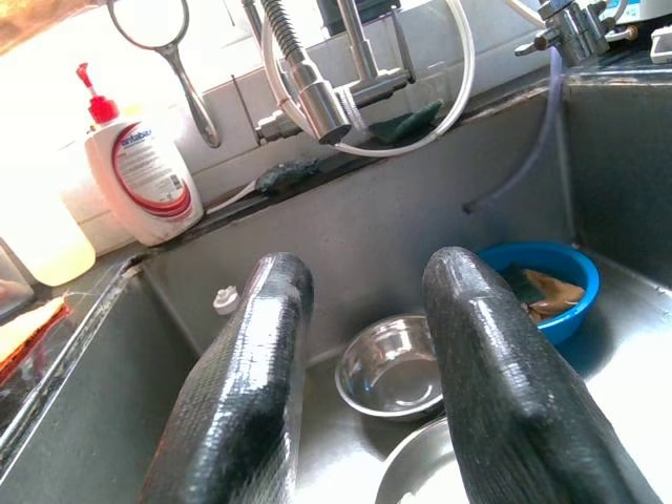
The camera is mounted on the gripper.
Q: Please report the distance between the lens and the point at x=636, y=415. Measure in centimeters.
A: 33.9 cm.
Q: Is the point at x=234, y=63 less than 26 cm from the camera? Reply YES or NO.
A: NO.
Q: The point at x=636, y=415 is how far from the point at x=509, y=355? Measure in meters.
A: 0.370 m.
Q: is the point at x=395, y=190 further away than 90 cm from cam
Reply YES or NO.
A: NO.
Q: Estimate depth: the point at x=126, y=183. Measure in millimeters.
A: 438 mm.
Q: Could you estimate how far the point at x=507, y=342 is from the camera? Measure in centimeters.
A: 6.4 cm.
